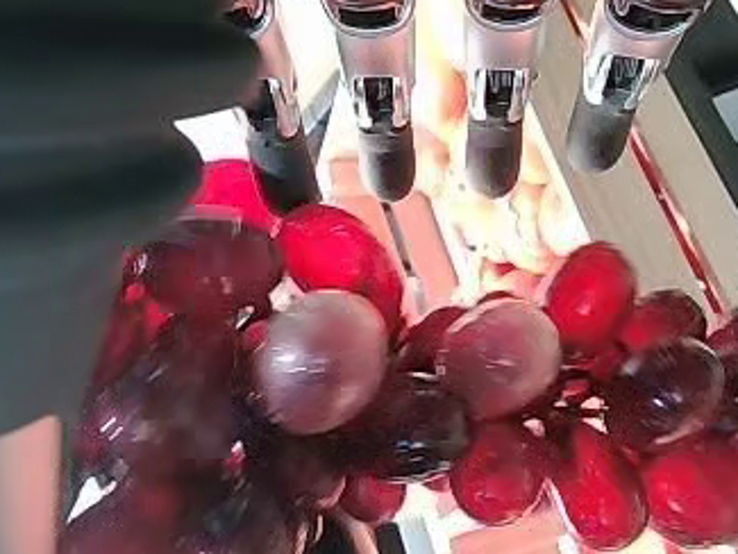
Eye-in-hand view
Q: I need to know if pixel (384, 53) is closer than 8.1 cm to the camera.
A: no
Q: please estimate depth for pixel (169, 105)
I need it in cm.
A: 6.5 cm
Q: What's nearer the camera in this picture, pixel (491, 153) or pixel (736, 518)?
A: pixel (736, 518)
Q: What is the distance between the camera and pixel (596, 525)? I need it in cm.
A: 12.2 cm
